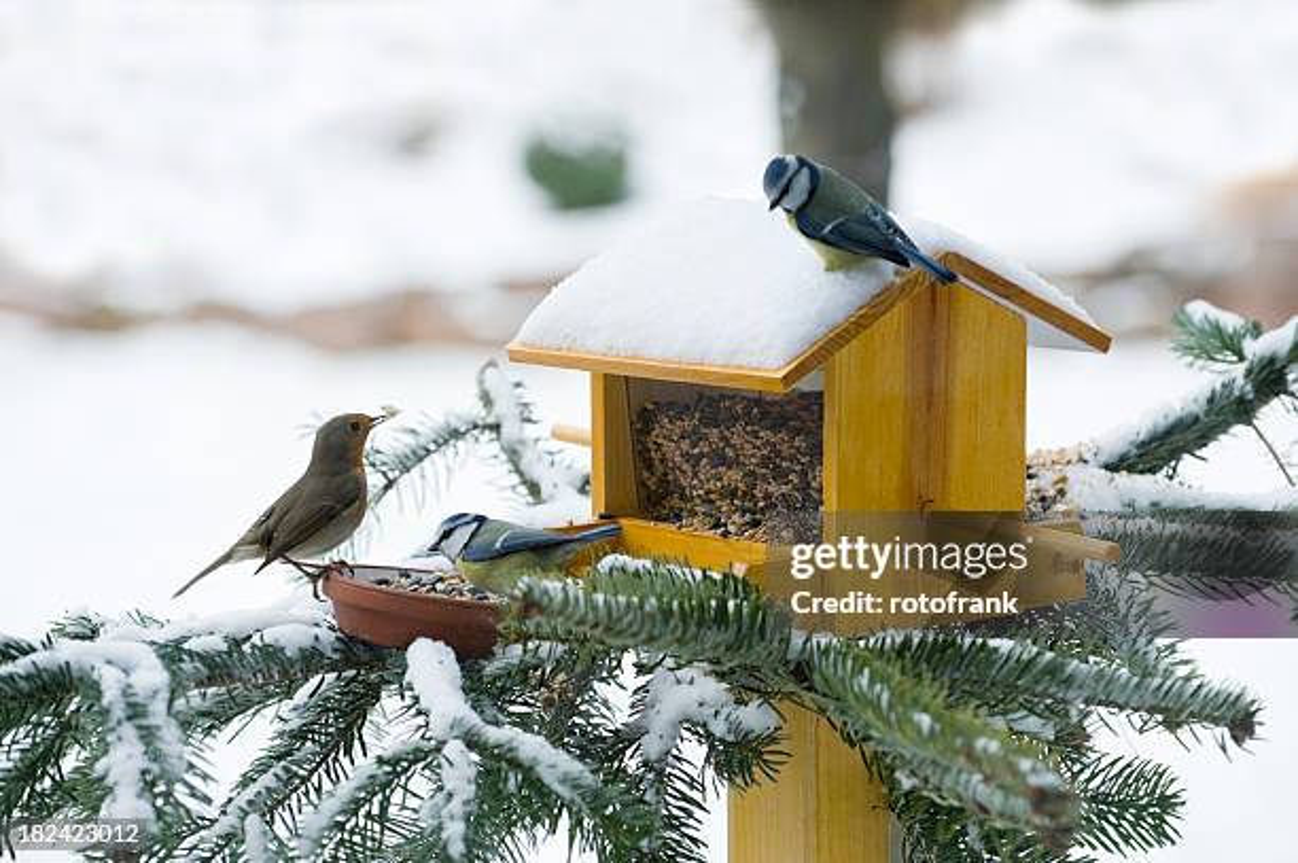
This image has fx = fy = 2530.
Okay, and how long is the feeder roof at 756,302?
0.30 m
From the fir branch at 1065,681, how far is the feeder roof at 756,302?
0.28 m
how long is the thing, the feeder tray at 408,611
0.09 m
